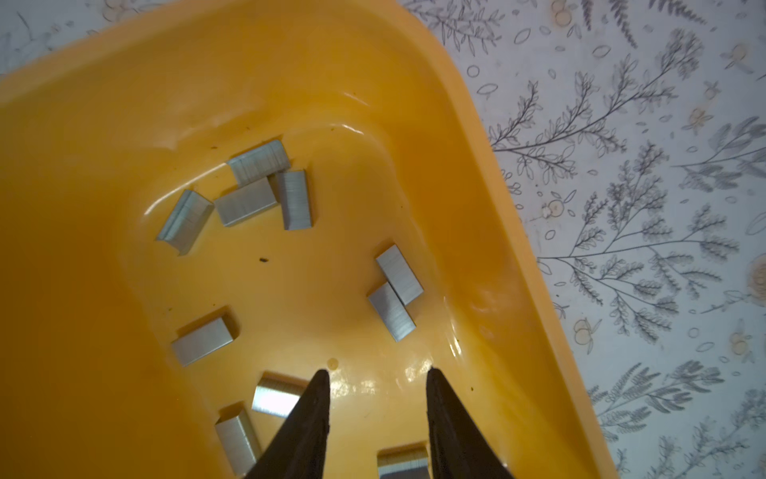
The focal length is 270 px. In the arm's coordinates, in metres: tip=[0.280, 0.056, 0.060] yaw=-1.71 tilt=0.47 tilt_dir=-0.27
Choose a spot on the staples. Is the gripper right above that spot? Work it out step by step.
Staples: at (399, 274)
Where the gripper would land: (369, 338)
Offset right in the image ≈ 0.015 m
Offset up in the image ≈ 0.030 m
Image right, in the arm's axes = (cos(yaw), sin(yaw)) = (cos(-1.71), sin(-1.71)) = (-0.139, -0.990)
Image up, in the arm's axes = (-sin(yaw), cos(yaw)) = (0.990, -0.139)
Move = offset right × image right + offset up × image up = 0.015 × (-0.139, -0.990) + 0.030 × (0.990, -0.139) = (0.028, -0.019) m
Target = tip + move = (0.280, 0.056) + (0.028, -0.019) = (0.308, 0.037) m
Distance to move = √(0.028² + (-0.019)²) = 0.034 m
Lined up (within 0.02 m)? 0.034 ≥ 0.02, so no
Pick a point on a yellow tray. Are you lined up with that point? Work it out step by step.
Yellow tray: at (477, 166)
Where the gripper would land: (369, 338)
Offset right in the image ≈ 0.027 m
Offset up in the image ≈ 0.067 m
Image right, in the arm's axes = (cos(yaw), sin(yaw)) = (cos(-1.71), sin(-1.71)) = (-0.139, -0.990)
Image up, in the arm's axes = (-sin(yaw), cos(yaw)) = (0.990, -0.139)
Move = offset right × image right + offset up × image up = 0.027 × (-0.139, -0.990) + 0.067 × (0.990, -0.139) = (0.063, -0.036) m
Target = tip + move = (0.280, 0.056) + (0.063, -0.036) = (0.343, 0.020) m
Distance to move = √(0.063² + (-0.036)²) = 0.073 m
Lined up (within 0.02 m)? 0.073 ≥ 0.02, so no
